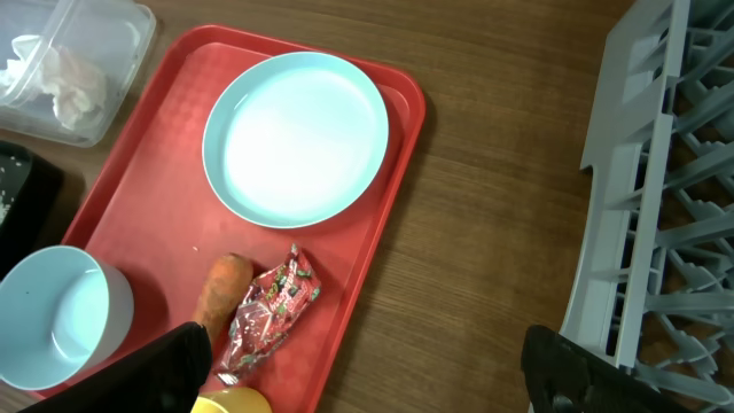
> Want the carrot at (227, 281) closer to the image centre? Push it from which side, right or left?
left
> Which border of the image, right or left, is farther from the carrot at (227, 281)?
right
